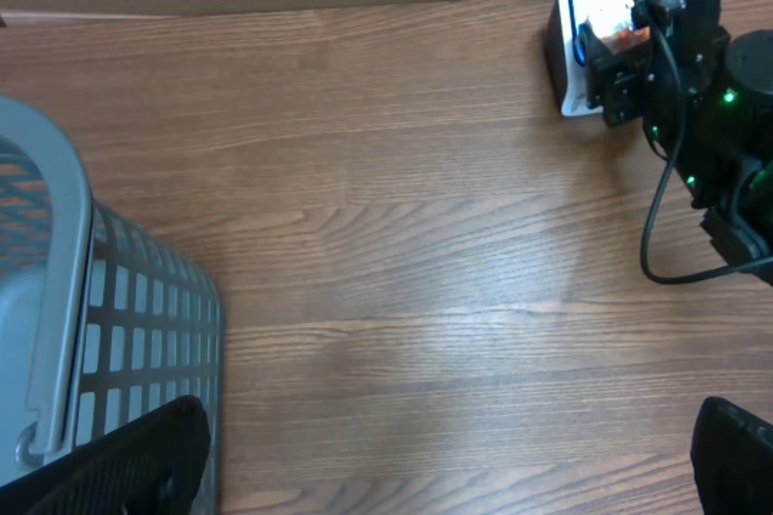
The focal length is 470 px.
Going 10 centimetres along the direction the fingers point: short of the grey slotted plastic basket @ (103, 309) still? True or false?

True

The grey slotted plastic basket @ (103, 309), relative to the gripper: left side or right side? Tell me briefly.

Should be left.

